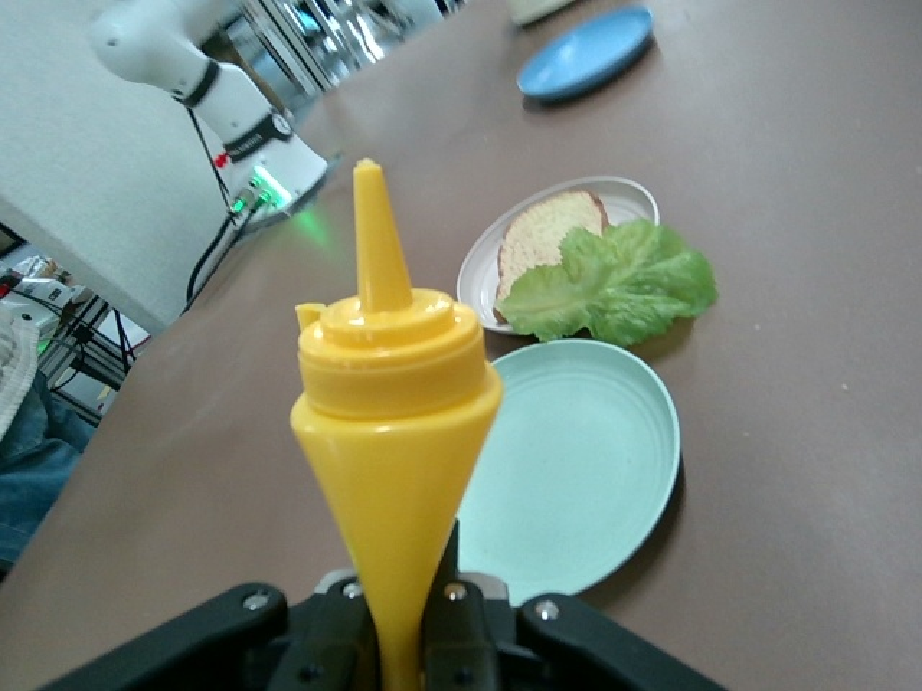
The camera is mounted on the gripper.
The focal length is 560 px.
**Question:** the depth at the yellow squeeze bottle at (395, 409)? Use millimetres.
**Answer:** Around 113 mm.

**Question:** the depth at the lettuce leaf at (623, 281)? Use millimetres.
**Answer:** Around 435 mm.

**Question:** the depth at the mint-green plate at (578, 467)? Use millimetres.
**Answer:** Around 378 mm.

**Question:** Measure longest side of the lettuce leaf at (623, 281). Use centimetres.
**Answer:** Around 16.5 cm.

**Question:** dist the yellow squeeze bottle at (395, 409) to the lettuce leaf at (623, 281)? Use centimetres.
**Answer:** Around 35.6 cm.

